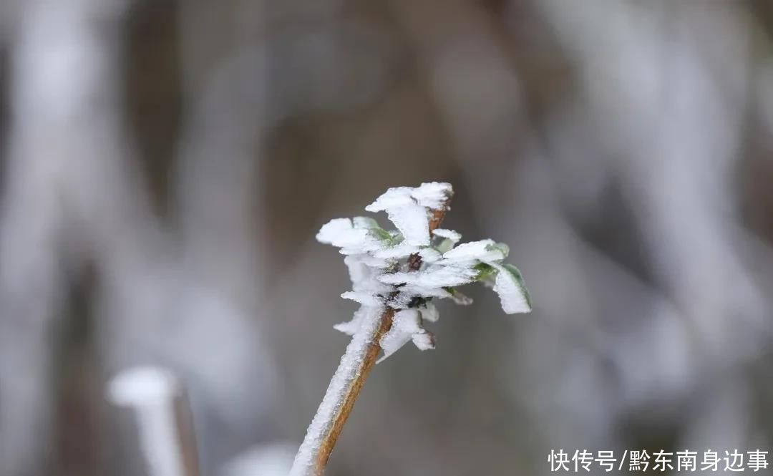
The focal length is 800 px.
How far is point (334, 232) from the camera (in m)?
0.209
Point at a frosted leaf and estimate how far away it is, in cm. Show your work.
Pixel: (433, 277)
Endpoints: (378, 280), (477, 273)
Apparent size = √((477 - 378)² + (280 - 273)²) = 99 px
True size ≈ 2.4 cm
Distance = focal length · true size / apparent size = 800 · 2.4 / 99 = 19.4 cm
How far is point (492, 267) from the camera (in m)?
0.203
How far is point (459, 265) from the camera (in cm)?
19.8
